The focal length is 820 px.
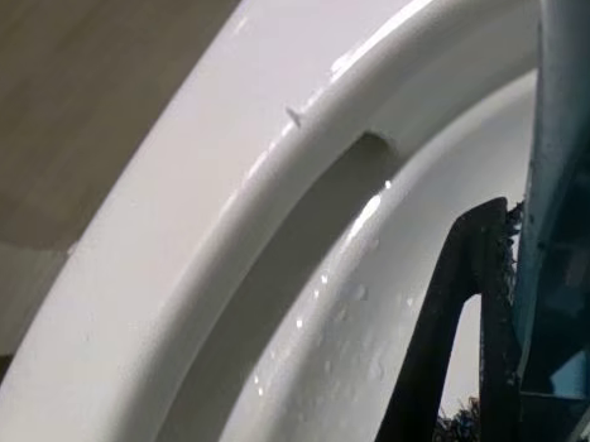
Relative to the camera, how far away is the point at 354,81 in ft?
0.790

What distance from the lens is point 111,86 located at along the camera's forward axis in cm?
66.0

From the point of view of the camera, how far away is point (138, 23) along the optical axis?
0.636 meters

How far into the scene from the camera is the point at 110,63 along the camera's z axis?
25.45 inches

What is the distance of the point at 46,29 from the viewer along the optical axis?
60.2 cm

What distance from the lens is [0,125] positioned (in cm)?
63.0

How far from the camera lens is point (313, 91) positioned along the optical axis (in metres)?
0.241

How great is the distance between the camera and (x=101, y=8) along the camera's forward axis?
0.612 m
